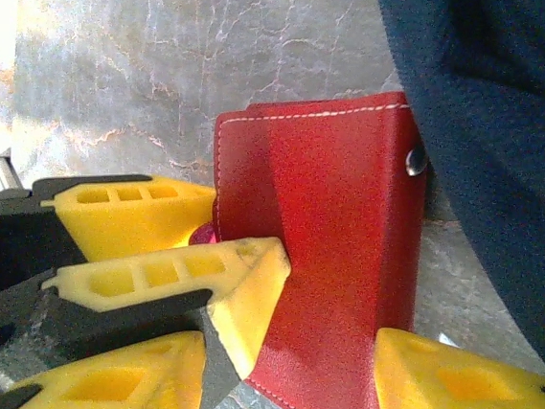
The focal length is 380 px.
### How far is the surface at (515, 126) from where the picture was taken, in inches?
Roughly 2.7 in.

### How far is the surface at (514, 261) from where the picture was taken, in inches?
Roughly 2.9 in.

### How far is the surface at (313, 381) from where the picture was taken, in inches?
Roughly 4.5 in.

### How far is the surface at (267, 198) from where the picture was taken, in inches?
Roughly 4.7 in.

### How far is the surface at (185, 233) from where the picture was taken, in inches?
Roughly 5.5 in.

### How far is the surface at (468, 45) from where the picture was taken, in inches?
Roughly 3.1 in.

